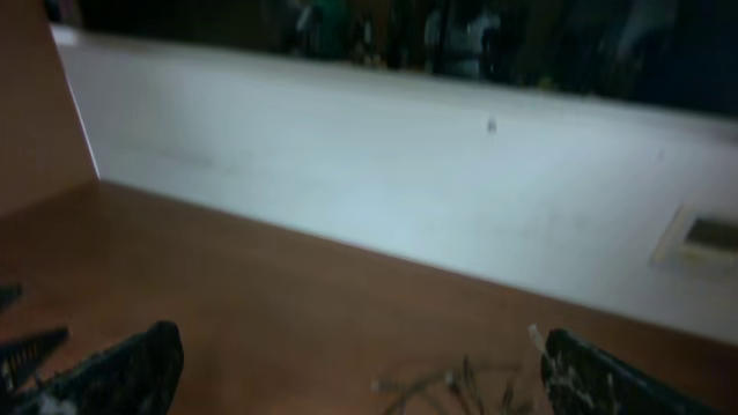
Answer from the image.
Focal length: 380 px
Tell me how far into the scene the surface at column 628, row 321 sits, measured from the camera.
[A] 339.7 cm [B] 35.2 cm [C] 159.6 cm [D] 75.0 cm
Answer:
[D]
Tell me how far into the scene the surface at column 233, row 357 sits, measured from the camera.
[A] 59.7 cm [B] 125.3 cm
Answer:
[A]
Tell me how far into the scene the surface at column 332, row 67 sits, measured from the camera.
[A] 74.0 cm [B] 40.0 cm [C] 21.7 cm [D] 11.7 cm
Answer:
[A]
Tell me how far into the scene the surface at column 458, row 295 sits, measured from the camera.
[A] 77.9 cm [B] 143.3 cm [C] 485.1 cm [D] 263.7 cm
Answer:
[A]
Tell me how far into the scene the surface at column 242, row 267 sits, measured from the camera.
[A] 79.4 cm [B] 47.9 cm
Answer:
[A]
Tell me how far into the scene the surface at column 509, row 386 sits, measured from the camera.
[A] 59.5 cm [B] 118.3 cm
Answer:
[A]
